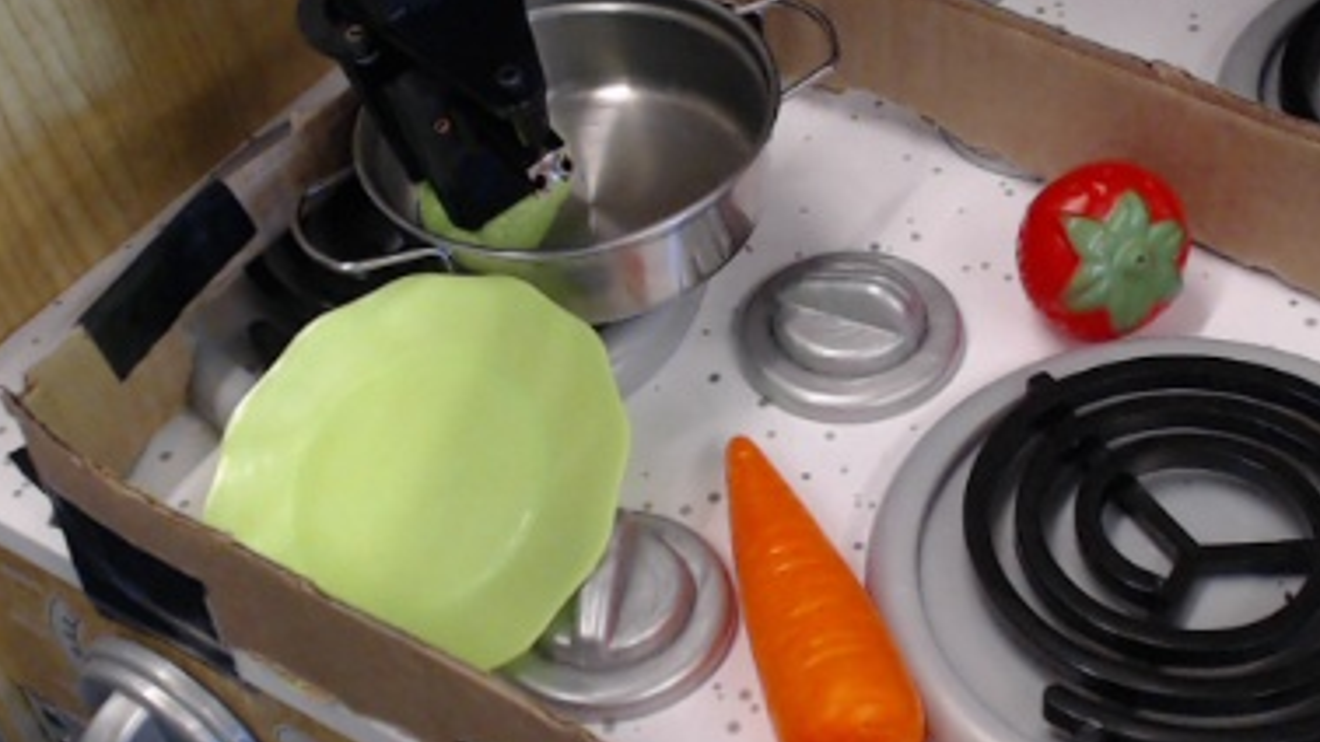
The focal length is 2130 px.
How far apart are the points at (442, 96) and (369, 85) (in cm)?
4.2
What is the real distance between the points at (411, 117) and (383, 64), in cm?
3.4
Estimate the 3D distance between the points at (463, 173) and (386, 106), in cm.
3.7
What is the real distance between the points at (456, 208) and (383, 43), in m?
0.039
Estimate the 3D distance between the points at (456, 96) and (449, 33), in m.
0.017
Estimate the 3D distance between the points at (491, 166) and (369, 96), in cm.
3.2
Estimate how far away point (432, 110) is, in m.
0.436
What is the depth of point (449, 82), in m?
0.436
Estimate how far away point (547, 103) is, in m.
0.456
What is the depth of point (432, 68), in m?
0.440
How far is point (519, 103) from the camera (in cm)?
41.4
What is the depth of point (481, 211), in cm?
46.9
